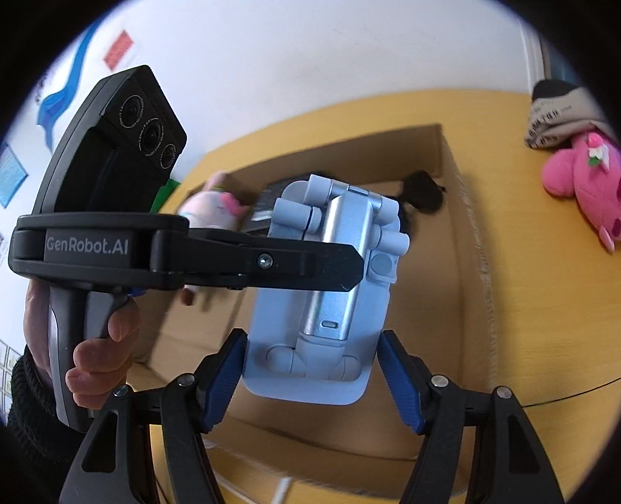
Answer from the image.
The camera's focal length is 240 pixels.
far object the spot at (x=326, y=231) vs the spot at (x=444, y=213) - the spot at (x=444, y=213)
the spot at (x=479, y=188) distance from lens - 0.25 meters
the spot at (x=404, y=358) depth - 0.09 meters
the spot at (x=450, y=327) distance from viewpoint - 0.18 meters
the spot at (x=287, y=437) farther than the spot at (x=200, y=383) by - 0.11 meters
